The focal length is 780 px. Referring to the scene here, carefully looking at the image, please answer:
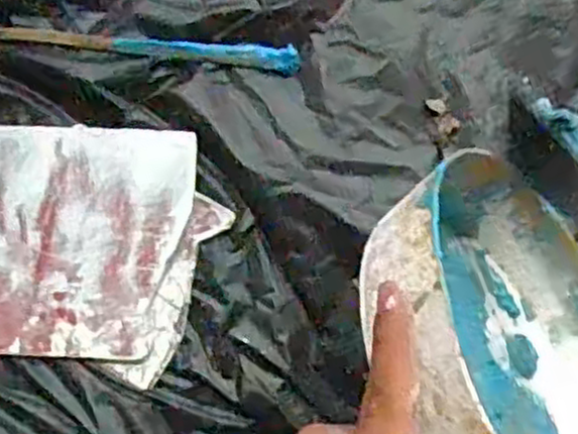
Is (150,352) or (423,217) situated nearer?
(423,217)

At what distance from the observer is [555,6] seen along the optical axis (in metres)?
0.465

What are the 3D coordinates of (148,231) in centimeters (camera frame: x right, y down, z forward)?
(-7.8, 0.8, 43.3)

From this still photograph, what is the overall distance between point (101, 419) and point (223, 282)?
3.89 inches

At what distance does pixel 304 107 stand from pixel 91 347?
180mm

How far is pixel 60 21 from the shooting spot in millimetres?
463

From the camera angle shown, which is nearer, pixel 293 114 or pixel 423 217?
pixel 423 217

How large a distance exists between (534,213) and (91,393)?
0.259 metres

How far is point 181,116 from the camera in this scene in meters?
0.444

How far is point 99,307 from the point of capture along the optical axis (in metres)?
0.430

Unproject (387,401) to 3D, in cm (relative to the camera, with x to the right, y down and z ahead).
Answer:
(3.2, 6.0, 25.6)

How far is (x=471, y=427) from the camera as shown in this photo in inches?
10.26

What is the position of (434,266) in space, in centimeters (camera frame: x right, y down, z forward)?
(5.2, 1.8, 28.2)

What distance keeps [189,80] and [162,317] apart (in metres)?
0.136

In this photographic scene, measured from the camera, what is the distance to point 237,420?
0.419 metres

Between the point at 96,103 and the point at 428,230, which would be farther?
the point at 96,103

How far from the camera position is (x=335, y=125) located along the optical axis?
1.469ft

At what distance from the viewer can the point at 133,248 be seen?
43.3 cm

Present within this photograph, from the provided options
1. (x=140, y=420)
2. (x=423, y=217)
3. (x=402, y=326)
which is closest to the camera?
(x=402, y=326)

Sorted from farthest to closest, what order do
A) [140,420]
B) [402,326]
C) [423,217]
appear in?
1. [140,420]
2. [423,217]
3. [402,326]

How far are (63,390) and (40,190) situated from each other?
0.113 m

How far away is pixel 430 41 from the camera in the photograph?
46.1 centimetres

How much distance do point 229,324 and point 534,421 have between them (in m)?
0.165
